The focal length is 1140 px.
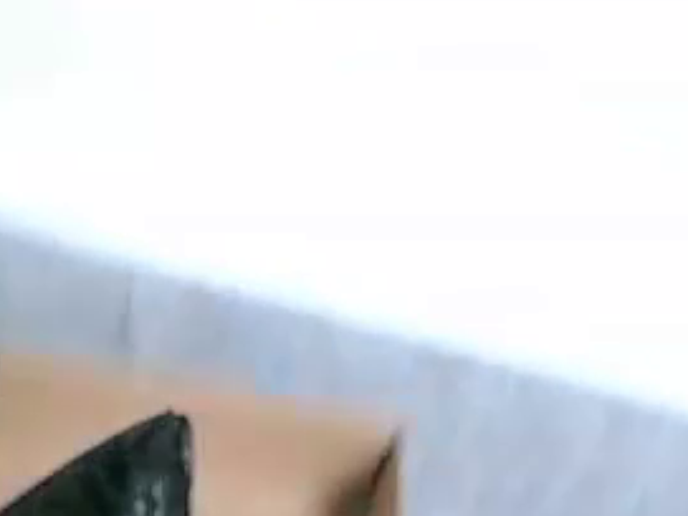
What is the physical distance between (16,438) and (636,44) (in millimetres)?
269

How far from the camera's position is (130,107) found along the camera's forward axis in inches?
18.05

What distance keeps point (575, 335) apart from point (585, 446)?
49 mm

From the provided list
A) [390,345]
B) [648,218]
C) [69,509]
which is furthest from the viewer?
[390,345]

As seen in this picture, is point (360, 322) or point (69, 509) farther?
point (360, 322)

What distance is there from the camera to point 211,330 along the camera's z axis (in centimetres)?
49.0

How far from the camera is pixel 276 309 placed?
0.505 metres

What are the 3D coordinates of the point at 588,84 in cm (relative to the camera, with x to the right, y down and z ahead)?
(8.8, -6.3, 41.8)

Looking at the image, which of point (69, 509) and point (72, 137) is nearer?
point (69, 509)

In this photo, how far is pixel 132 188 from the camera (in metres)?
0.493

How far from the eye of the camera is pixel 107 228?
510 millimetres

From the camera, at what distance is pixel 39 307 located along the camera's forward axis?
1.566ft

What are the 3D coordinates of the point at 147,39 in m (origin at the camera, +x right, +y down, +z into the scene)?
(-0.075, -0.084, 0.433)

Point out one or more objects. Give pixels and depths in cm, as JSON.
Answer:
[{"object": "box", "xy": [330, 464], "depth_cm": 44.1}]

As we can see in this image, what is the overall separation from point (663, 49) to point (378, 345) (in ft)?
0.587

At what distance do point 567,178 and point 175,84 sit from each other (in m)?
0.158

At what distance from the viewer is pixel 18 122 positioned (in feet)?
1.551

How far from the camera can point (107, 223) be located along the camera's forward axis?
509 mm
